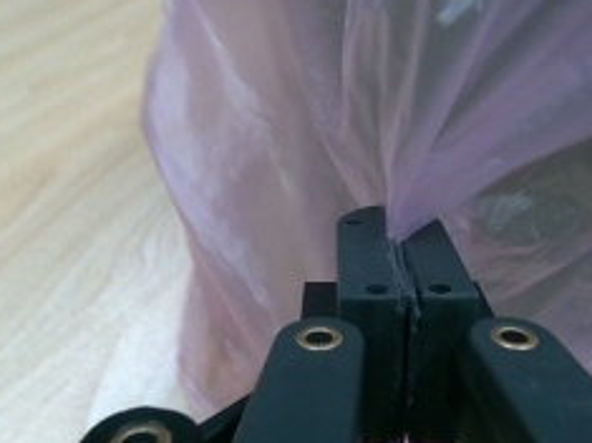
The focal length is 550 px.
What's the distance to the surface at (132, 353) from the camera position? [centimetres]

22.3

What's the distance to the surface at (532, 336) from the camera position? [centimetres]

7.1

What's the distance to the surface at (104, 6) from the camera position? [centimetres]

40.6

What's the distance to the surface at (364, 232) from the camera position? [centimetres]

10.7

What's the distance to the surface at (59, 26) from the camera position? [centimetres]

38.6

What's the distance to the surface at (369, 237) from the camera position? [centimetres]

10.3

